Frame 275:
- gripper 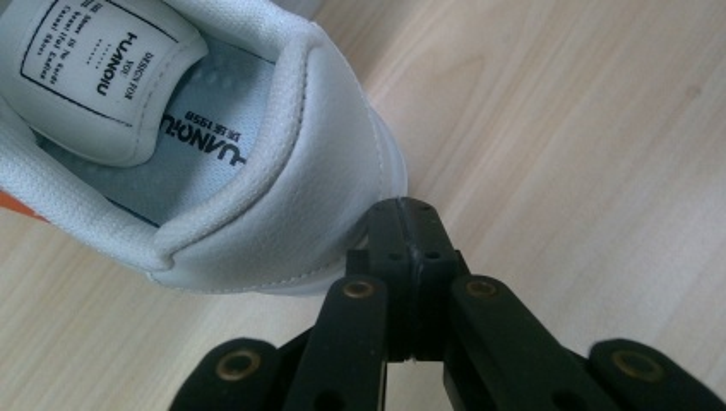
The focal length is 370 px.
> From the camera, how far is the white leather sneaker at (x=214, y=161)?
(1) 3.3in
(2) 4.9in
2
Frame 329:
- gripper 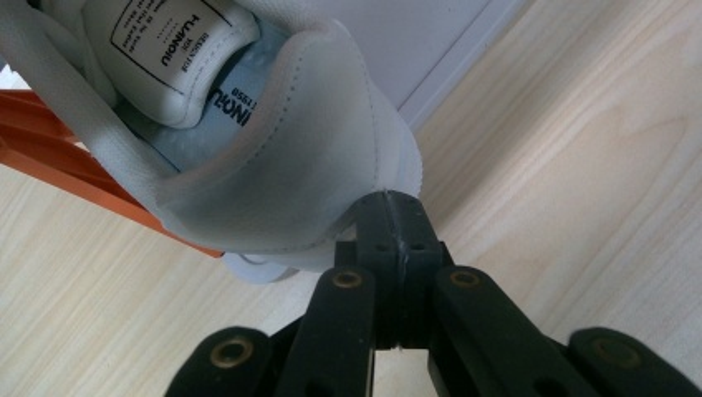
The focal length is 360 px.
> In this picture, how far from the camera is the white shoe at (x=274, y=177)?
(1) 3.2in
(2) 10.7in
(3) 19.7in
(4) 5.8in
1
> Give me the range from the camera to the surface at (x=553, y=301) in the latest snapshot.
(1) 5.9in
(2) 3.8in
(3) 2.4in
1
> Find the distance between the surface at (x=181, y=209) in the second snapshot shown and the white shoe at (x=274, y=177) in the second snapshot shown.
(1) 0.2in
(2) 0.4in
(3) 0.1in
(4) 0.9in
4
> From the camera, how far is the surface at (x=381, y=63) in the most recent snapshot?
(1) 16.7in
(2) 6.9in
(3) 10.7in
2
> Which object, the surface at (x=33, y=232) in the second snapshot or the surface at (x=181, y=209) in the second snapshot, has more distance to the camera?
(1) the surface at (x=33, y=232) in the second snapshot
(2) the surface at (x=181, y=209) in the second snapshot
1
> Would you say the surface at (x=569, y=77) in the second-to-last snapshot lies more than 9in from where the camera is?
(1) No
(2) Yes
1
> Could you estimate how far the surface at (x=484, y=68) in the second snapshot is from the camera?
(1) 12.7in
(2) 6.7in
2
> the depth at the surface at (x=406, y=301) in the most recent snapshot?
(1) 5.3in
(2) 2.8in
2
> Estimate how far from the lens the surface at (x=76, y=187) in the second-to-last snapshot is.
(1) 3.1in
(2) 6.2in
1
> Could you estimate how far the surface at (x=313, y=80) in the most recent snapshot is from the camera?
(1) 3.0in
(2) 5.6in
1
